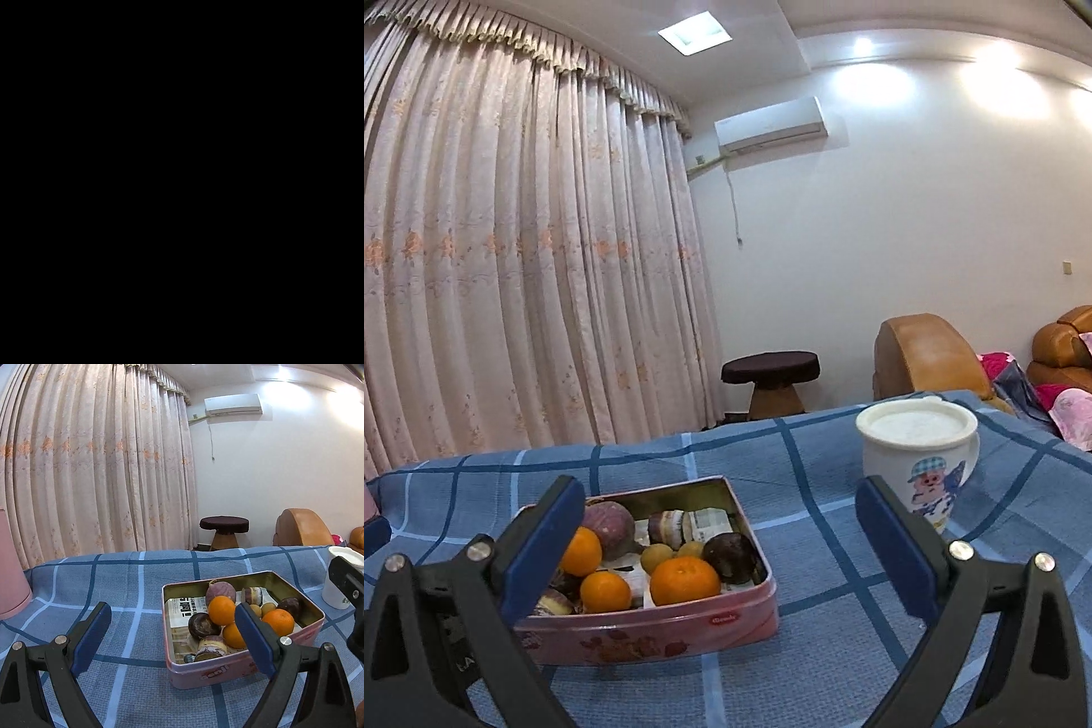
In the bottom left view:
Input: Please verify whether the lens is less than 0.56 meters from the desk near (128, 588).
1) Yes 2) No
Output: 1) Yes
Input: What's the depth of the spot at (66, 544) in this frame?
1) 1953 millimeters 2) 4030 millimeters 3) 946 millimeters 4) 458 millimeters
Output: 3) 946 millimeters
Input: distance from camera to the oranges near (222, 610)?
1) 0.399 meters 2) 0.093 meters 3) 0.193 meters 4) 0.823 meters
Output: 3) 0.193 meters
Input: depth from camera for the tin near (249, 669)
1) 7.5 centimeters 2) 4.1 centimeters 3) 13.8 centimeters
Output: 3) 13.8 centimeters
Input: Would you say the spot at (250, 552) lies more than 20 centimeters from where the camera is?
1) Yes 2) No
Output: 1) Yes
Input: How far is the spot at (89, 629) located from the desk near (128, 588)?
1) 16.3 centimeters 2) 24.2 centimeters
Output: 2) 24.2 centimeters
